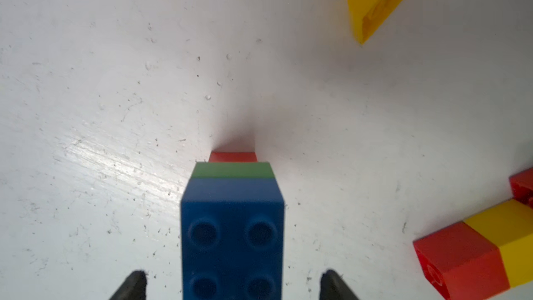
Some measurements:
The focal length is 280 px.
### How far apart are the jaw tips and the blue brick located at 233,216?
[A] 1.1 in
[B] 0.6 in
A

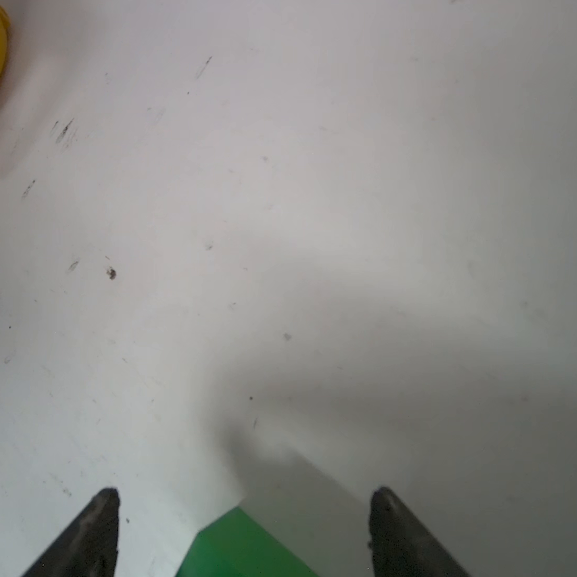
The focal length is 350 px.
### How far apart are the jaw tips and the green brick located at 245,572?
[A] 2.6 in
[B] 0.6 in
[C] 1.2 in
B

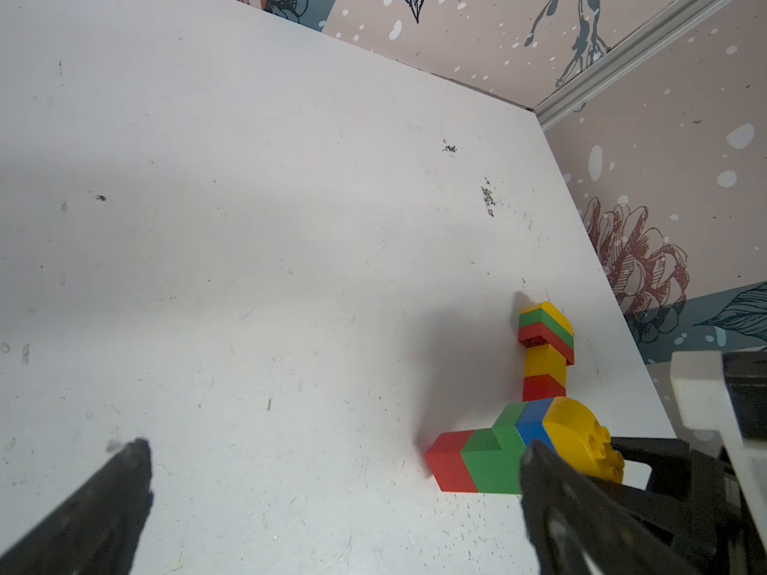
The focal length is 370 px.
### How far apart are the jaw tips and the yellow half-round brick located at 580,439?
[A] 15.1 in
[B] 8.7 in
B

